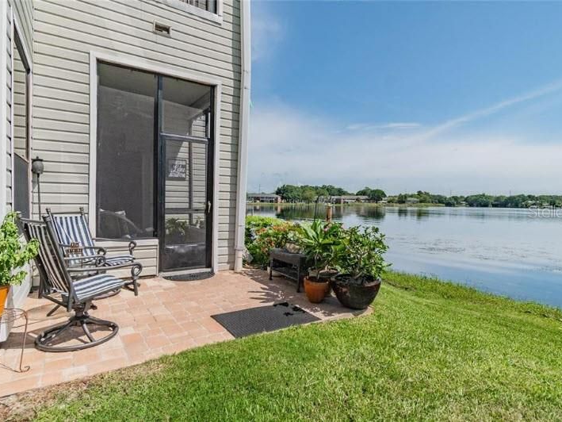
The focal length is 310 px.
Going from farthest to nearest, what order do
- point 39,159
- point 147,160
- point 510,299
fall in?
point 510,299
point 147,160
point 39,159

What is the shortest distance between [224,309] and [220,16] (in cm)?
438

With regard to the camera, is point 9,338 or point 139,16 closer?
point 9,338

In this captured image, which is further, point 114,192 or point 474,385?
point 114,192

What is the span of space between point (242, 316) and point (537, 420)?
7.93 feet

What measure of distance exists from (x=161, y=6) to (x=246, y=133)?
6.89 ft

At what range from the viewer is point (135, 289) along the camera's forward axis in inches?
126

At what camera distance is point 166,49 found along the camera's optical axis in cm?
451

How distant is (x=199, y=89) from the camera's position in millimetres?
4930

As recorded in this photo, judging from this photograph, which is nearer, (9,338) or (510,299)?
(9,338)

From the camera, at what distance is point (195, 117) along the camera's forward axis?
4.92 meters

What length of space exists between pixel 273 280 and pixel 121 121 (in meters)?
3.21

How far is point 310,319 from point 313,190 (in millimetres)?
28962

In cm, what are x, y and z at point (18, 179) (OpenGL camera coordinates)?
(-265, 32, -318)

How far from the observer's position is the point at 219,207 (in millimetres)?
5053

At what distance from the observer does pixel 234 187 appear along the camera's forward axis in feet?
16.9

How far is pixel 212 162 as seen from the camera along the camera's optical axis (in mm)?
4993

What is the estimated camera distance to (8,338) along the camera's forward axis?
2.59m

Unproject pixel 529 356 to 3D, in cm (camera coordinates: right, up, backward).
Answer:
(220, -129, -270)

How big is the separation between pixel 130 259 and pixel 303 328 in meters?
2.34

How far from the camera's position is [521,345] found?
299 cm

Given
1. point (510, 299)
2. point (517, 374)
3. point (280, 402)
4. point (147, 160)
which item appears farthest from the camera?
point (510, 299)

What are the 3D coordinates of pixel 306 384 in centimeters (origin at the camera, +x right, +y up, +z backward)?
(17, -117, -208)
